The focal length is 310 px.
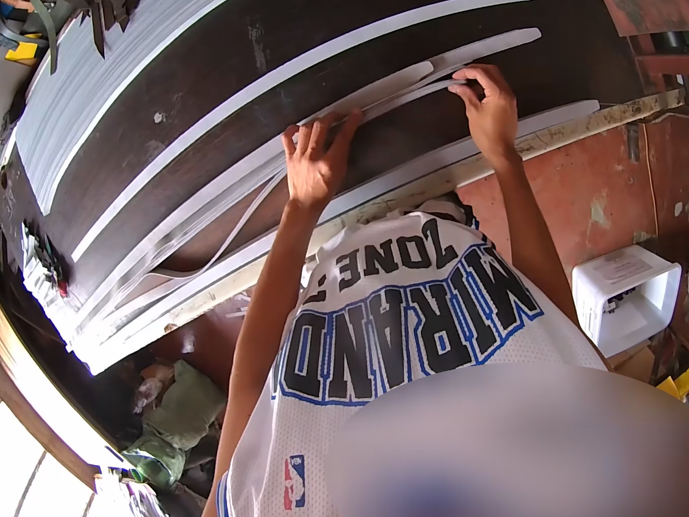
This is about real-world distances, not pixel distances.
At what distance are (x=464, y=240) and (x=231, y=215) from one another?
36.4cm

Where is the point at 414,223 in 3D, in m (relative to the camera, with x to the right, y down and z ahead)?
(0.079, -0.041, 0.351)

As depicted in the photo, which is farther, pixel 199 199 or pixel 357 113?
pixel 199 199

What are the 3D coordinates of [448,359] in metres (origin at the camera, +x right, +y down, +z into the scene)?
(0.076, 0.074, 0.213)

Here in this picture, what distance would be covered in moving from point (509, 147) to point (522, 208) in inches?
3.22

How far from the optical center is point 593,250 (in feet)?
4.22

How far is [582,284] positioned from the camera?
3.968ft

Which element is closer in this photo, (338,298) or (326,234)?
(338,298)

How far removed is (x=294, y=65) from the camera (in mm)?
390

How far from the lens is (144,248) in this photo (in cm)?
53.0

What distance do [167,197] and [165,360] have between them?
71.18 inches

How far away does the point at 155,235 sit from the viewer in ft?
1.68

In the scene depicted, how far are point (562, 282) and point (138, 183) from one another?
69.3 cm

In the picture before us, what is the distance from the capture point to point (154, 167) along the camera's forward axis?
0.47 m

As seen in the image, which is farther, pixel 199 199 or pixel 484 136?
pixel 199 199

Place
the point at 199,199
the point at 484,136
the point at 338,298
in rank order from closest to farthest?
the point at 338,298, the point at 484,136, the point at 199,199

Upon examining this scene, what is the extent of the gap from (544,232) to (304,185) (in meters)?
0.32

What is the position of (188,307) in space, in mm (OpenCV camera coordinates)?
(-326, 96, 589)

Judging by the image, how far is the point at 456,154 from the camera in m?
0.42

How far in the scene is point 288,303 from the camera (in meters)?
0.39

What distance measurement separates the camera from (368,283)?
0.30m

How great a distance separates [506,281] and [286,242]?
27.6 cm

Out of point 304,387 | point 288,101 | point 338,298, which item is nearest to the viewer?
point 304,387
